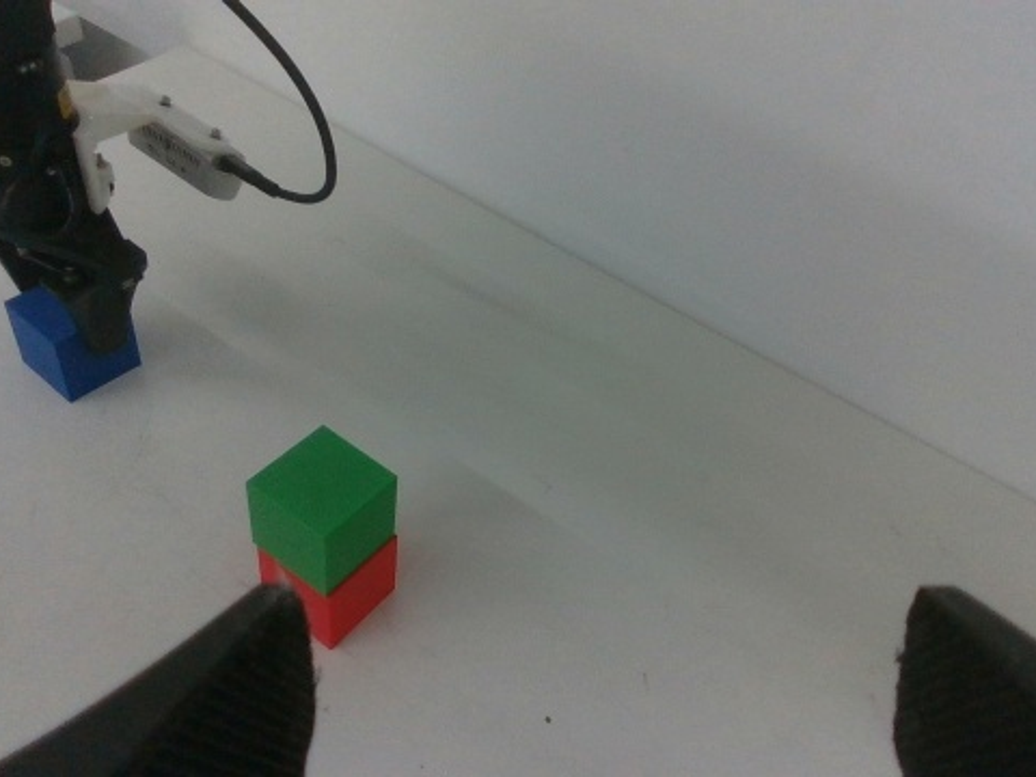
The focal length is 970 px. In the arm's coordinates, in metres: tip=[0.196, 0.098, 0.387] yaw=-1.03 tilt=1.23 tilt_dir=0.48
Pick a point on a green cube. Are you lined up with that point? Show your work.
Green cube: pixel (322, 495)
Spot straight below the gripper: below the picture
Gap right in the picture ≈ -0.078 m
Gap up in the picture ≈ 0.252 m
Picture right, in the arm's axes = (cos(yaw), sin(yaw)) = (cos(-1.03), sin(-1.03)) = (0.515, -0.857)
Picture up, in the arm's axes = (-sin(yaw), cos(yaw)) = (0.857, 0.515)
Move = gap right * picture right + gap up * picture up = -0.078 * (0.515, -0.857) + 0.252 * (0.857, 0.515) = (0.176, 0.197) m
Goal = tip + move = (0.196, 0.098) + (0.176, 0.197) = (0.372, 0.295) m
Length of the move = sqrt(0.176^2 + 0.197^2) = 0.264 m
Lined up (within 0.02 m)? 0.264 >= 0.02, so no
